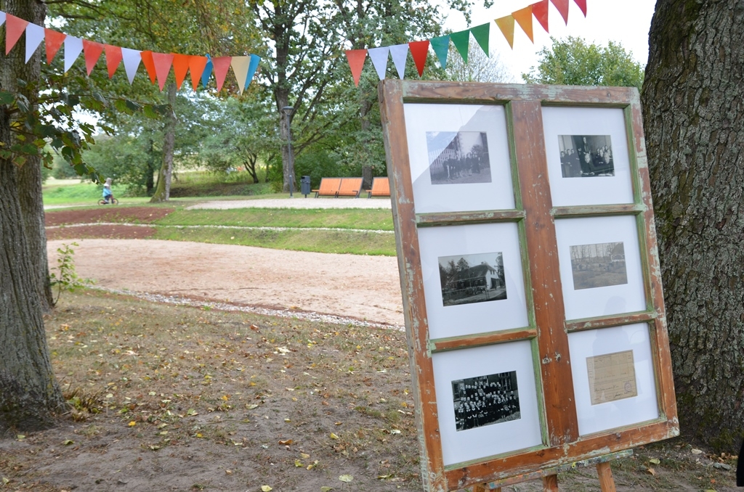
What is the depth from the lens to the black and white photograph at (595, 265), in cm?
252.3
